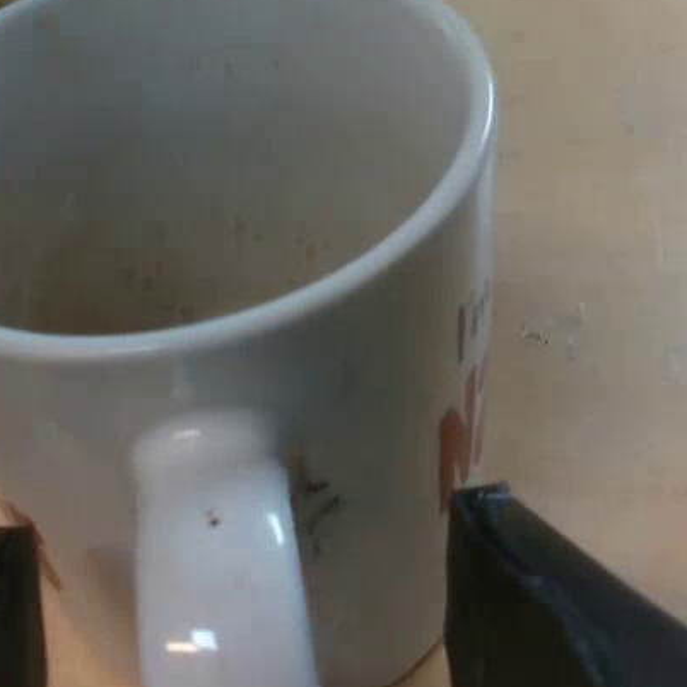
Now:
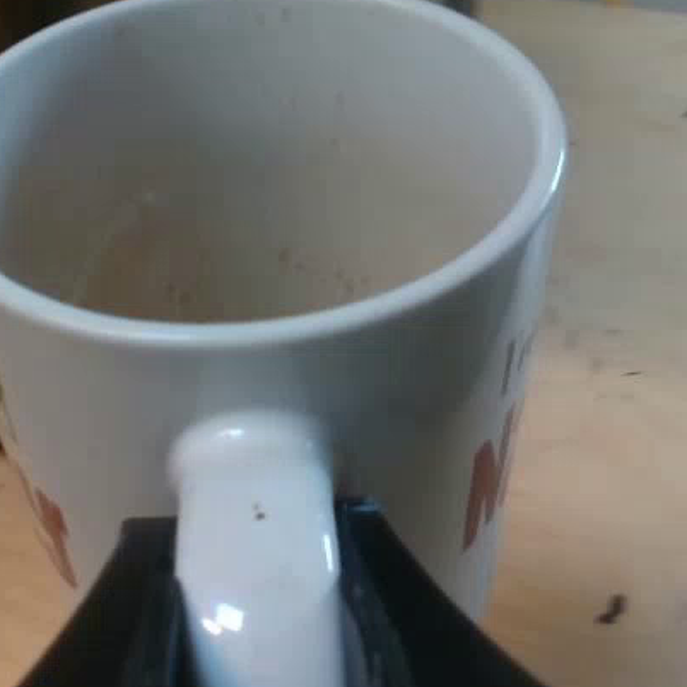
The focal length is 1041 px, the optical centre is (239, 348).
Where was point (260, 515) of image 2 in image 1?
moved
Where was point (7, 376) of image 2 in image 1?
moved
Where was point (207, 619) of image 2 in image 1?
moved
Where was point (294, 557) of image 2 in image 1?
moved
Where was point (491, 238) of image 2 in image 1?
moved
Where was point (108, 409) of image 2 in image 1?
moved
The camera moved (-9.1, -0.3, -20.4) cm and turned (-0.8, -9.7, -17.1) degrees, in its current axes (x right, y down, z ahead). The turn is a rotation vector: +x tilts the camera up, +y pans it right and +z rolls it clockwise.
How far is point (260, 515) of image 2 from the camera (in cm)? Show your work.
Same point in image 1: it moved, so can't triangulate
Depth: about 10.3 cm
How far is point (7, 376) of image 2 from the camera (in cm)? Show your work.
Same point in image 1: it moved, so can't triangulate
Depth: about 12.6 cm
